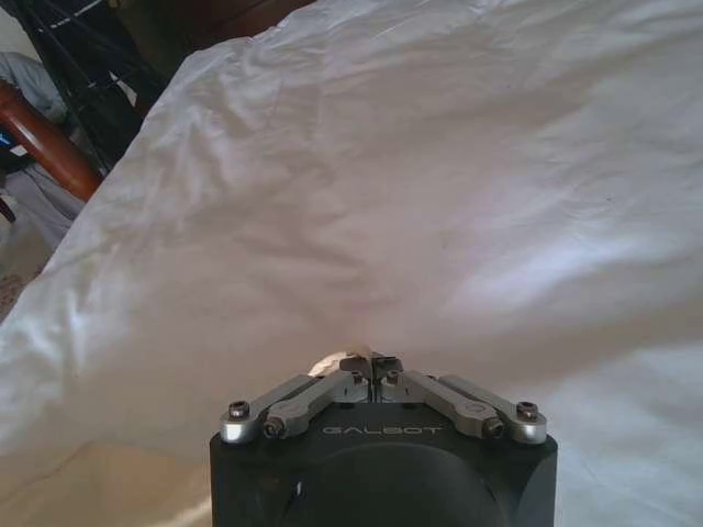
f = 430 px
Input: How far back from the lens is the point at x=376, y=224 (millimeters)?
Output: Approximately 418 mm
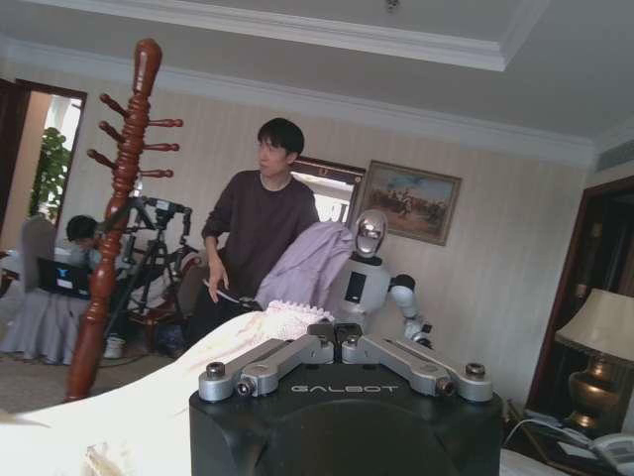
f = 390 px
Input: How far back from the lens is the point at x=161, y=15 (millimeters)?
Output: Approximately 2855 mm
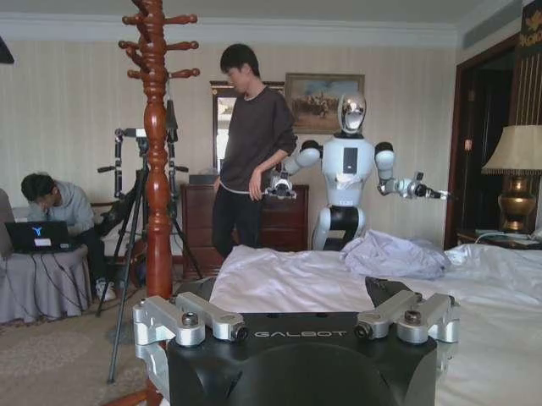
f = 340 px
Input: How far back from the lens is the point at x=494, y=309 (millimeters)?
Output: Approximately 985 mm
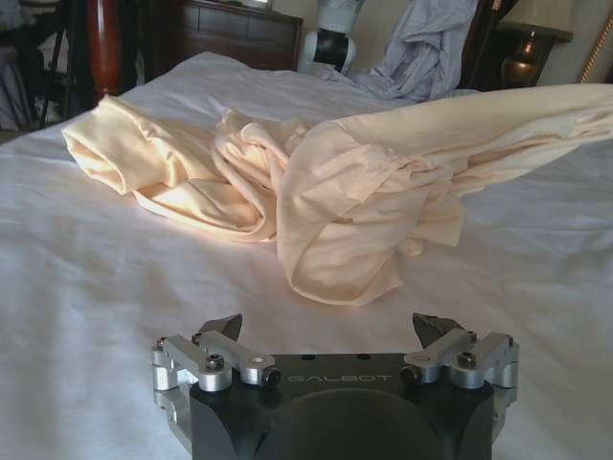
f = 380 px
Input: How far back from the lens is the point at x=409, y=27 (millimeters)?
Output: Approximately 1382 mm
